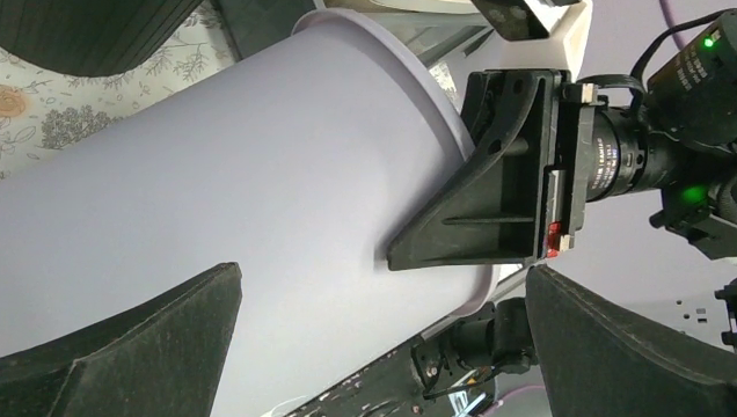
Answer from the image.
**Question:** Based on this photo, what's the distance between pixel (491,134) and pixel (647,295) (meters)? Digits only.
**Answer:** 0.724

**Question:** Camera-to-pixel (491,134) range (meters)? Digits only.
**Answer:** 0.254

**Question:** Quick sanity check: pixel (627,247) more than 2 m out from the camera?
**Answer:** Nope.

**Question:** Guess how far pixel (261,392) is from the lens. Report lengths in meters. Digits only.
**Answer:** 0.242

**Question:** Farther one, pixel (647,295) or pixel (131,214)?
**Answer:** pixel (647,295)

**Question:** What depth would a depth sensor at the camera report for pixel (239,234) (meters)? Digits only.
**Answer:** 0.227

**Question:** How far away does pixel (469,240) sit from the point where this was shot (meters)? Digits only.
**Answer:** 0.263

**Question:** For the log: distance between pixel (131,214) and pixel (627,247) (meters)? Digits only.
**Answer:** 0.820

